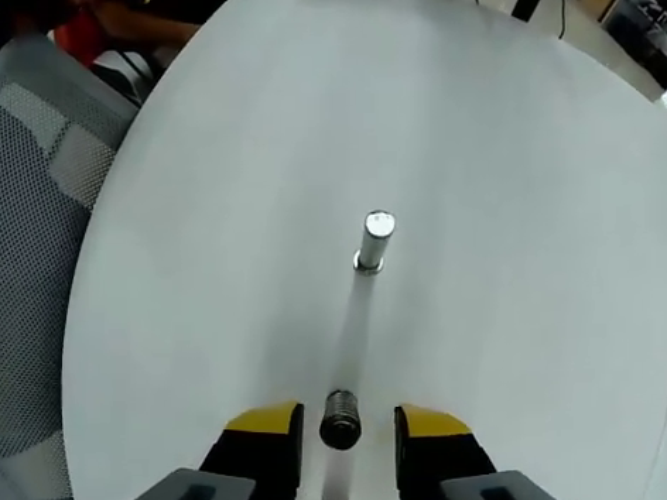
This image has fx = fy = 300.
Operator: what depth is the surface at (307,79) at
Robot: 21.6 cm.
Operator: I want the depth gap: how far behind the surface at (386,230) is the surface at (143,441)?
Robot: 2.3 cm.
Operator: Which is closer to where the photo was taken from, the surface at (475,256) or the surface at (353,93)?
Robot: The surface at (475,256).
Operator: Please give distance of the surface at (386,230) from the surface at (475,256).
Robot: 8.7 cm.
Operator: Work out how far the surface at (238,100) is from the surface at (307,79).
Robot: 5.8 cm.
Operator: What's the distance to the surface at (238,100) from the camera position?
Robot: 21.2 cm.
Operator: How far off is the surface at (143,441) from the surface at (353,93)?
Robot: 29.0 cm.
